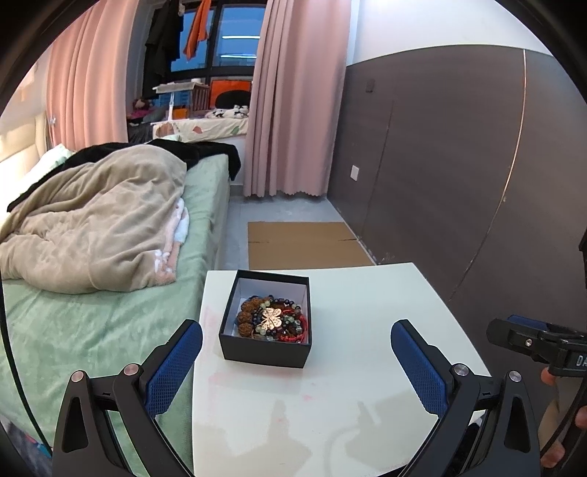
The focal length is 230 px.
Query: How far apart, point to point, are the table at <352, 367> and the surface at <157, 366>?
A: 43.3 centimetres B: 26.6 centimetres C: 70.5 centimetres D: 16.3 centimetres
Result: B
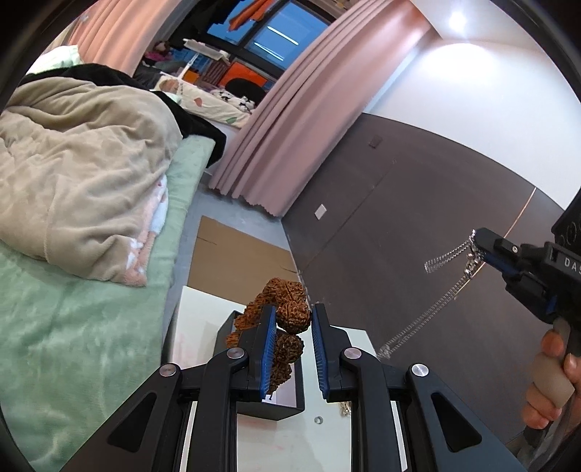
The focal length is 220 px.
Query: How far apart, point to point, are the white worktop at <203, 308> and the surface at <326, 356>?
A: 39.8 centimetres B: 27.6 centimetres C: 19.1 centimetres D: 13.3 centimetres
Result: B
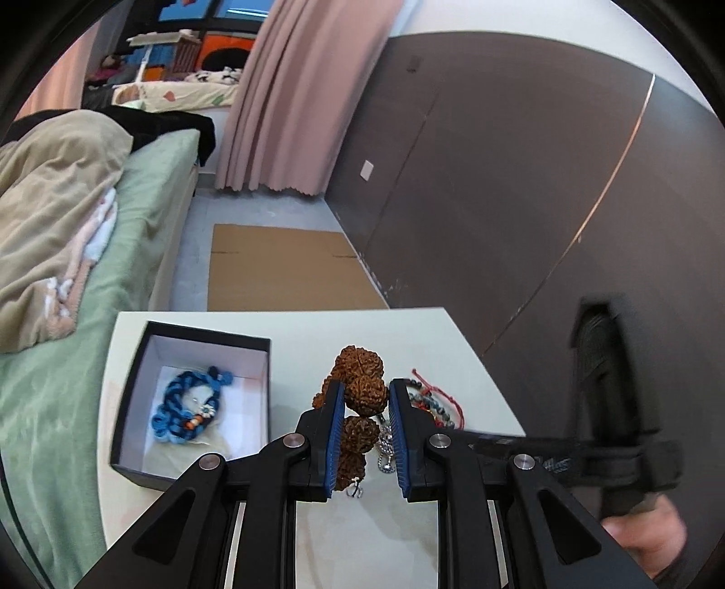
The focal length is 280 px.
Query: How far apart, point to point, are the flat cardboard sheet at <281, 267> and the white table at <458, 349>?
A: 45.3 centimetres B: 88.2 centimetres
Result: B
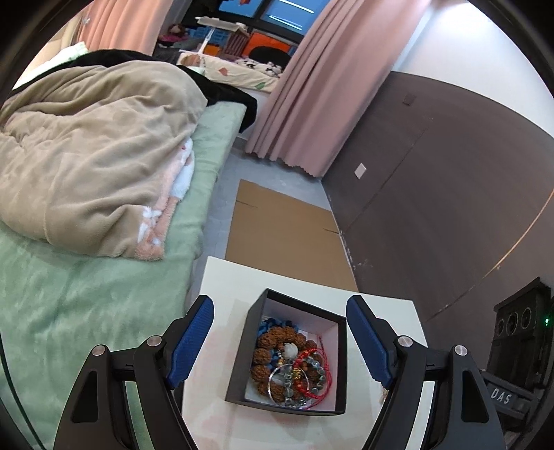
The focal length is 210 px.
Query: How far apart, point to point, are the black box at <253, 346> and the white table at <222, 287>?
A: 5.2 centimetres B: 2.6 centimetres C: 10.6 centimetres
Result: C
